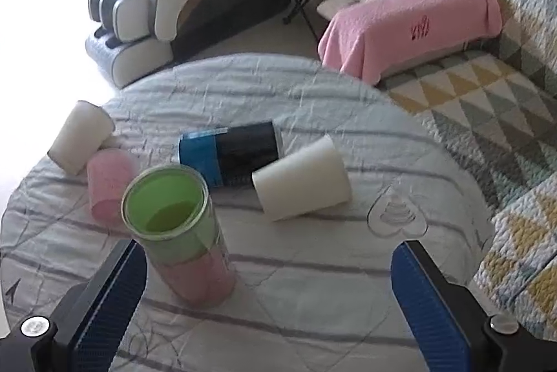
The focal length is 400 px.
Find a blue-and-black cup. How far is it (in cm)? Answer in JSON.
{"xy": [232, 152], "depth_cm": 42.0}
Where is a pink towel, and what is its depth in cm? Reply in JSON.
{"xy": [409, 24], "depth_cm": 101.6}
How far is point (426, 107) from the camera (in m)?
0.995
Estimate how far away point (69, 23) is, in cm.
266.0
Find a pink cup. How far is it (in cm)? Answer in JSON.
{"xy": [110, 182], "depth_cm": 40.9}
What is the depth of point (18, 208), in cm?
46.5
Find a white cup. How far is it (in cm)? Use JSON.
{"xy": [304, 186], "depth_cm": 37.9}
